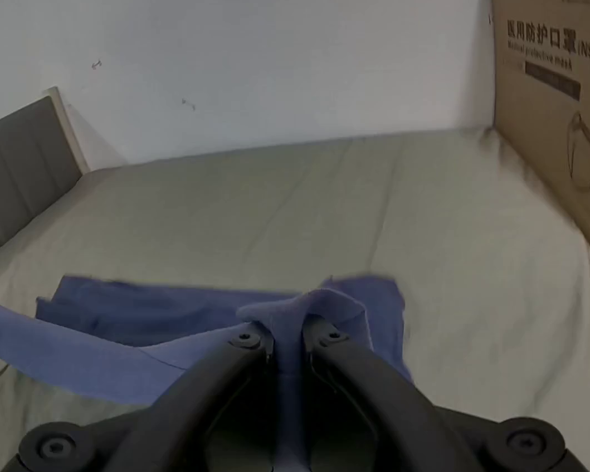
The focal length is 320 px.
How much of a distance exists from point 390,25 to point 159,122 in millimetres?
795

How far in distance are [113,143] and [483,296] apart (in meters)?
1.238

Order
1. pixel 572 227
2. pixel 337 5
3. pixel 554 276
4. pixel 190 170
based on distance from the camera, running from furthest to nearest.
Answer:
pixel 190 170 → pixel 337 5 → pixel 572 227 → pixel 554 276

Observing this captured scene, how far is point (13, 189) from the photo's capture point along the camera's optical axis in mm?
792

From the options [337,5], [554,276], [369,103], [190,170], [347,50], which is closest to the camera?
[554,276]

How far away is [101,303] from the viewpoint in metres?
0.457

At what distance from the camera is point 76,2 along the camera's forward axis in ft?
2.330

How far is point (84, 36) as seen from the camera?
79.2 cm

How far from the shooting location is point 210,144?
0.984 meters

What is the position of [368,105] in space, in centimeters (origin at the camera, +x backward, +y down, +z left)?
(-82.0, -36.3, -20.9)

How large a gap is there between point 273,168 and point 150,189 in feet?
1.172

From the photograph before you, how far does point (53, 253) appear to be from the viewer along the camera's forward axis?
2.094 ft

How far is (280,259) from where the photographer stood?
507mm

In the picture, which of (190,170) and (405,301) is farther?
(190,170)

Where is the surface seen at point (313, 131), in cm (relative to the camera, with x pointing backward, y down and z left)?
(-89.9, -30.7, -5.5)

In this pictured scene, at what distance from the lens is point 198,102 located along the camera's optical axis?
0.899 m

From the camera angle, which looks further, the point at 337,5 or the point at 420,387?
the point at 337,5

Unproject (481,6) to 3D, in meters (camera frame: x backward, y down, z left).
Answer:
(-0.582, -0.578, -0.502)

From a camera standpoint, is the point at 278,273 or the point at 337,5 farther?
the point at 337,5

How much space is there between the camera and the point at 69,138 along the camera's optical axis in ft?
3.385

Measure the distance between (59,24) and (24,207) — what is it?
0.684 meters

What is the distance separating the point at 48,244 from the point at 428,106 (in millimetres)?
1114

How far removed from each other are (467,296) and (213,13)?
0.903 meters
